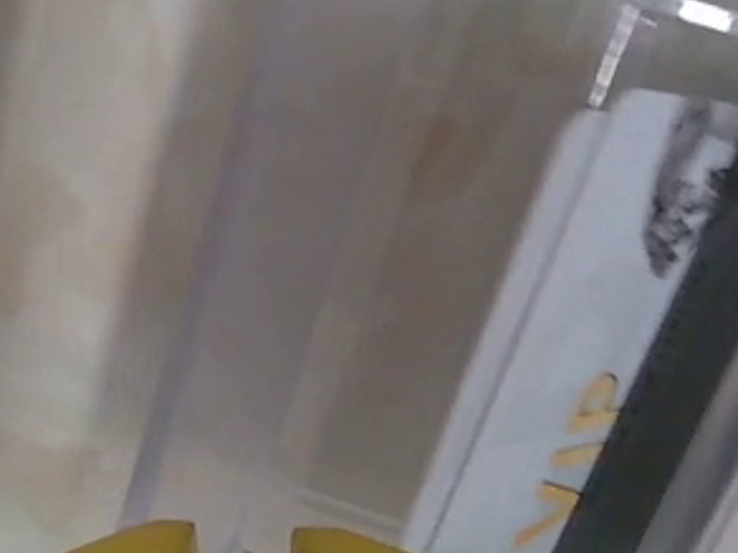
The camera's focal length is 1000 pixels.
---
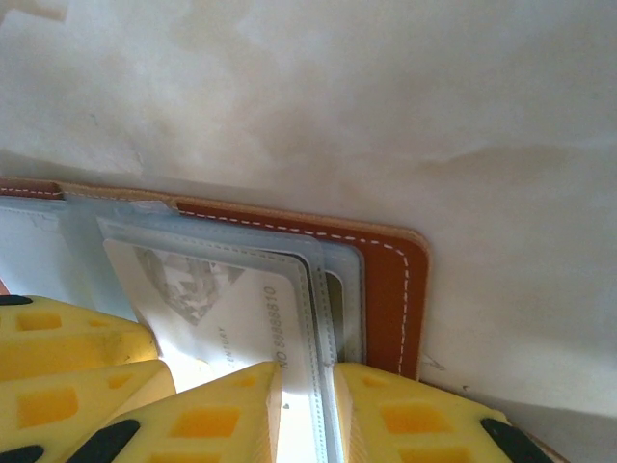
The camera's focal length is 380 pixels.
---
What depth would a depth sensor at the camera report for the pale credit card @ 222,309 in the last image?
roughly 3.7 in
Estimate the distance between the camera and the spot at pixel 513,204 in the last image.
roughly 2.4 in
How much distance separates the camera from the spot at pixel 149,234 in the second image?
roughly 3.6 in
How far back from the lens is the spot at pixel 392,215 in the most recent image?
roughly 2.8 in
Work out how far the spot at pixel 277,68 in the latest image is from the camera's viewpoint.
roughly 2.6 in
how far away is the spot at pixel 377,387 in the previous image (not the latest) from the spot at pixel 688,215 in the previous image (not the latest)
roughly 2.9 in
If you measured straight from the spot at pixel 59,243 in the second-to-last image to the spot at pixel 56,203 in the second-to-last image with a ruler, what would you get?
roughly 0.3 in
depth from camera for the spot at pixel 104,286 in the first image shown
roughly 6.9 in
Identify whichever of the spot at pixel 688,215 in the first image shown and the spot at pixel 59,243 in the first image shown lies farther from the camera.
the spot at pixel 59,243 in the first image shown
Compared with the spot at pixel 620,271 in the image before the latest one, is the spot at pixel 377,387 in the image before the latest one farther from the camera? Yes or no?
yes
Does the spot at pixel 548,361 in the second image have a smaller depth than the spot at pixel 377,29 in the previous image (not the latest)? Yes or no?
yes
